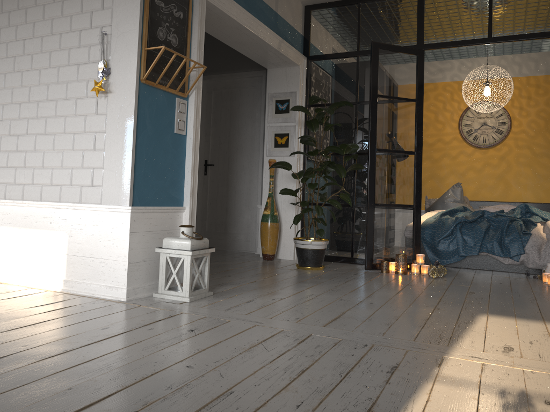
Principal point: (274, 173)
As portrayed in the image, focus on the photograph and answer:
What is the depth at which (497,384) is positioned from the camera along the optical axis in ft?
5.95

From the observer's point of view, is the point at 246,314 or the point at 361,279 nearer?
the point at 246,314

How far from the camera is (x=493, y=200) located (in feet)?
23.2

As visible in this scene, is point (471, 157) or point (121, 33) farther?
point (471, 157)

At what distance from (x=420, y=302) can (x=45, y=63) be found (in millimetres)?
3149

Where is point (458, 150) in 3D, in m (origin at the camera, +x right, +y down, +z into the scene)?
(2.84, -0.36, 7.33)

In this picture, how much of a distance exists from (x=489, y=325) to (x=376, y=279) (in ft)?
5.08

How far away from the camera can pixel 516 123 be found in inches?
276

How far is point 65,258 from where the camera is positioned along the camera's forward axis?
10.6 ft

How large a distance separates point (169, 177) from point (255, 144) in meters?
2.76

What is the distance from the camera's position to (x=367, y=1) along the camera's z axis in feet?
17.5

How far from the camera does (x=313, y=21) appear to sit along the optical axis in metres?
5.62

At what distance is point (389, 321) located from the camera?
2.72m

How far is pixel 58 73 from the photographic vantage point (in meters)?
3.36

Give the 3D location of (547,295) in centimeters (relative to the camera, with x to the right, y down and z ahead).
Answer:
(214, 96, 373)

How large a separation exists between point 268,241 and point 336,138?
139 cm

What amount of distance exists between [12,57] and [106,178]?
1.36 m

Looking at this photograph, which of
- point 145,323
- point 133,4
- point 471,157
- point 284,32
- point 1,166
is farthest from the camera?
point 471,157

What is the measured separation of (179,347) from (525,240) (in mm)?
4063

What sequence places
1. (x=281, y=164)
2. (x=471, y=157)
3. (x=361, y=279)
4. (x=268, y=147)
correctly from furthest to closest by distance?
(x=471, y=157) → (x=268, y=147) → (x=281, y=164) → (x=361, y=279)

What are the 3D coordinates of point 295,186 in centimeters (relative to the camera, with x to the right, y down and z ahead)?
(24, 15, 541)

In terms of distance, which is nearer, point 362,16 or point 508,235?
point 508,235

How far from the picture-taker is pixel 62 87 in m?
3.33
